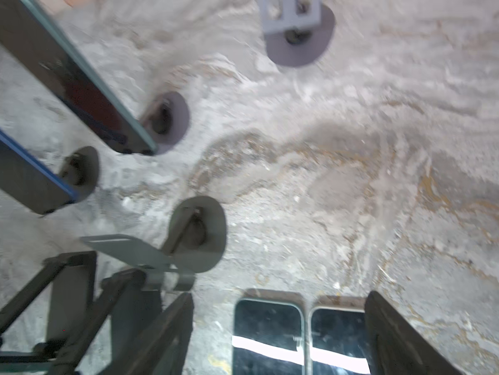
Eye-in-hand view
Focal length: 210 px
How far above or below the gripper's pointing line is the phone at column 268, row 322 in the wrist camera image? No need to be exact.
Answer: Down by 11 cm.
Looking down the gripper's axis, how far ahead of the tips is the phone at column 268, row 322? No need to be exact.
Answer: 6 cm.
Tell me if the phone at column 268, row 322 is further right than the fingers. Reply YES or NO.
Answer: NO.
